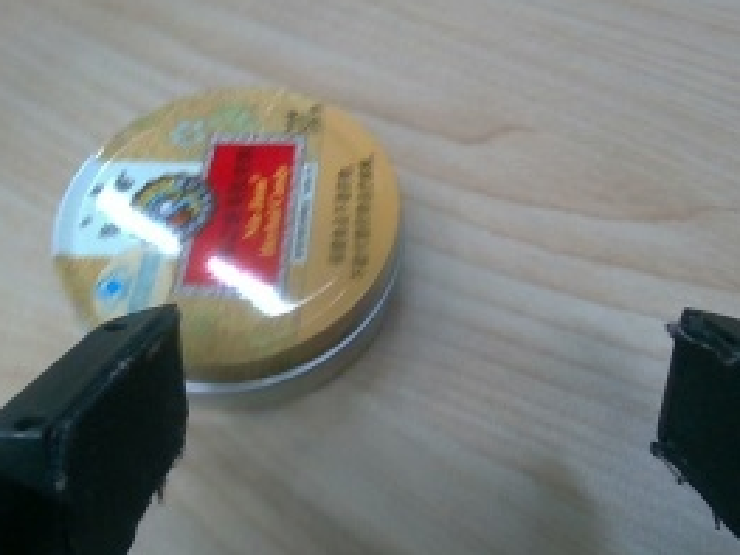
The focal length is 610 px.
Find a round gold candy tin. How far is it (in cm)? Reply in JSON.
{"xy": [229, 218], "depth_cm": 12.1}
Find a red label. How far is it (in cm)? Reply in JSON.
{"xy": [251, 167], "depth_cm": 12.8}
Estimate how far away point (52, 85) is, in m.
0.177
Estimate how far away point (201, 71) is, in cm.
17.8
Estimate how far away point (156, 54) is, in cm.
18.2
